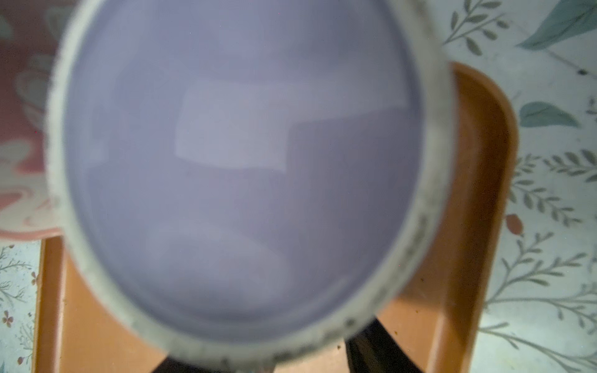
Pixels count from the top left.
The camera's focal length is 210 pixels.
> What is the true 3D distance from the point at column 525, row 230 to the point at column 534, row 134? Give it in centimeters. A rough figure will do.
4 cm
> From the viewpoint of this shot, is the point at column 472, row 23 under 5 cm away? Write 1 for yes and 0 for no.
0
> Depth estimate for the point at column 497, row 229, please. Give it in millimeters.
90 mm
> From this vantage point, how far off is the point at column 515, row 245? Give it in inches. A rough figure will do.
4 in
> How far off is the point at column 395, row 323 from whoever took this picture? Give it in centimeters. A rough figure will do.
11 cm
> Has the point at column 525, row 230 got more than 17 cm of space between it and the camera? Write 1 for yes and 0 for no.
0
